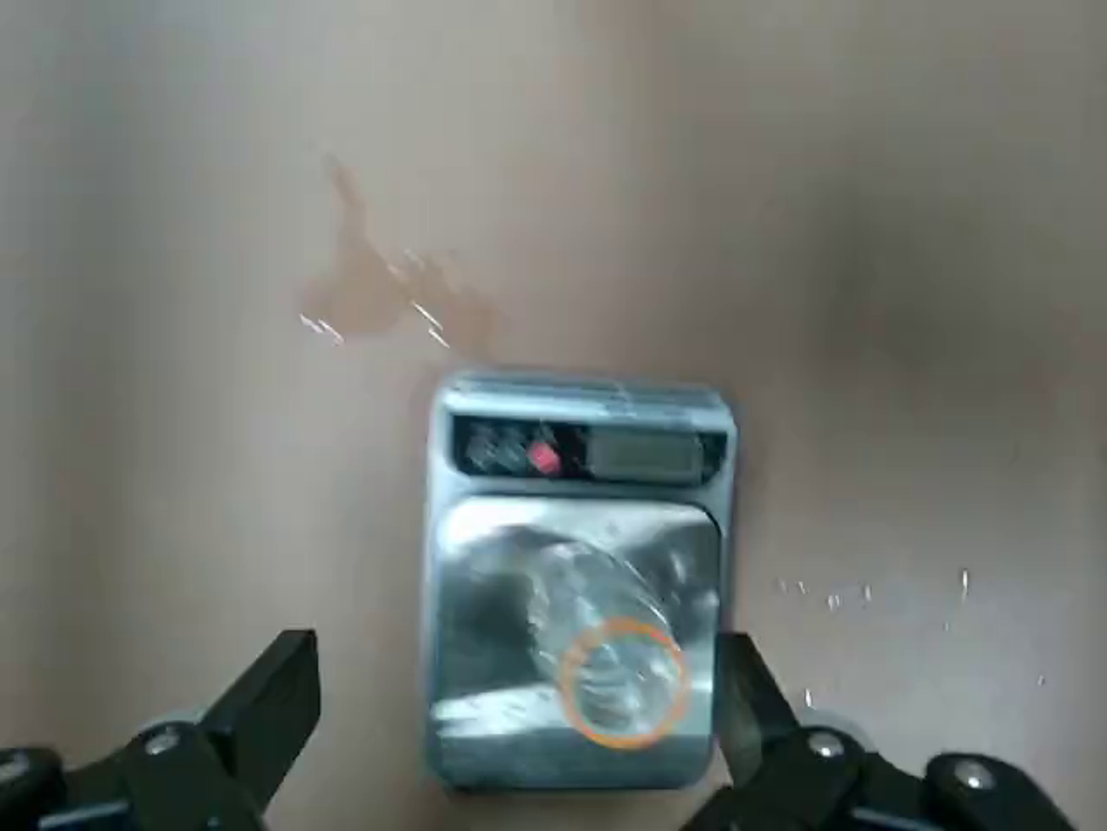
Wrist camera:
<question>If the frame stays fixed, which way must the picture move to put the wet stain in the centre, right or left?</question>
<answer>right</answer>
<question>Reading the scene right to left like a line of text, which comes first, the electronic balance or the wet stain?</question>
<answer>the electronic balance</answer>
